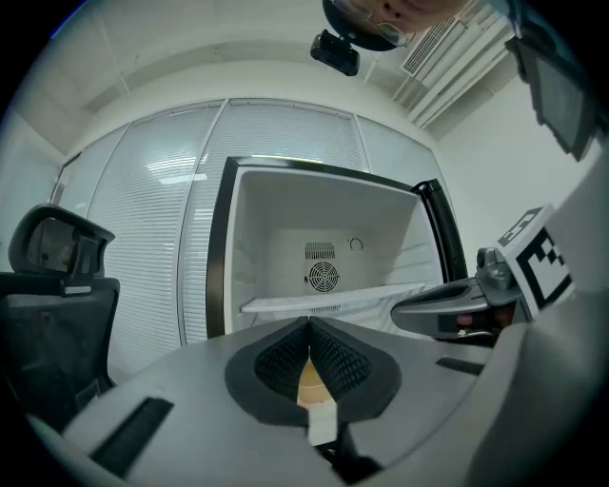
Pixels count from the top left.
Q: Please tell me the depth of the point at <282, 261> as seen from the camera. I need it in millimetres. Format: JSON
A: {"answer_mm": 373}
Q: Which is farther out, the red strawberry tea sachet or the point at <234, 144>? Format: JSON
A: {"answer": null}
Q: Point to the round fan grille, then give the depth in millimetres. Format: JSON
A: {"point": [322, 276], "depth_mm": 385}
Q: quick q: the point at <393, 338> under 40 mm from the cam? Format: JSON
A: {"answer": false}
